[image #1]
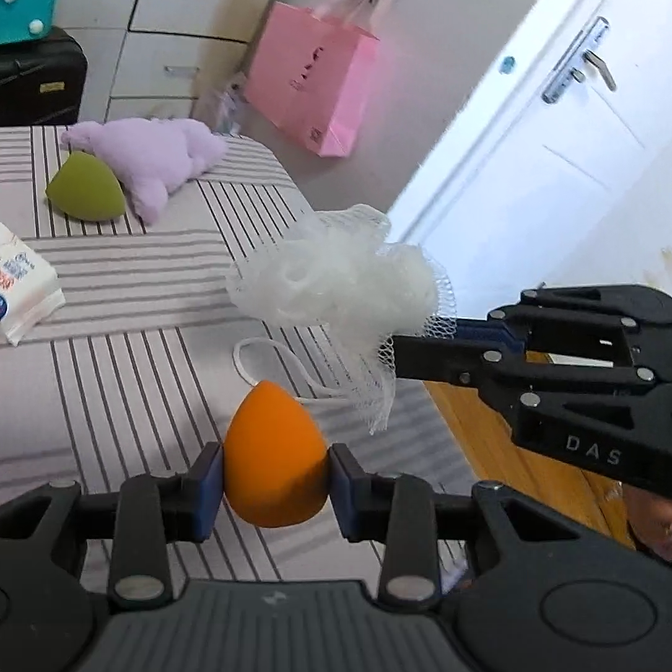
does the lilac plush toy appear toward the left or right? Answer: Left.
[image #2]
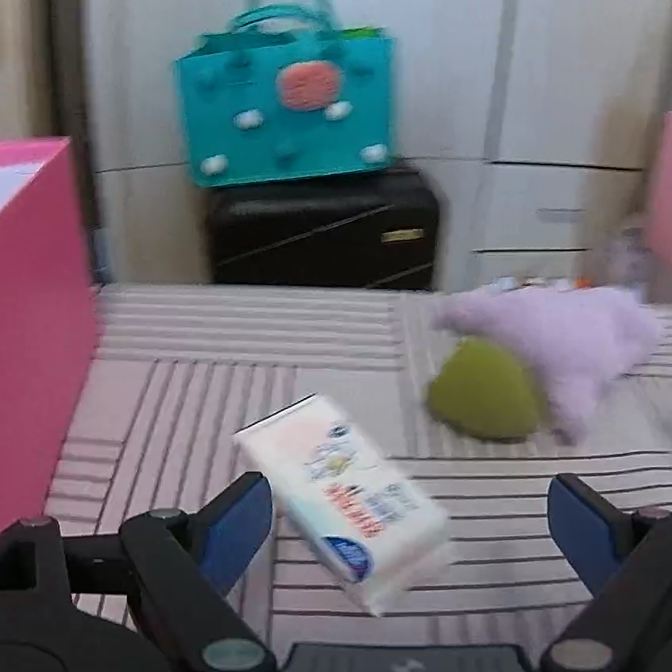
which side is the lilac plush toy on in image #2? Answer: Right.
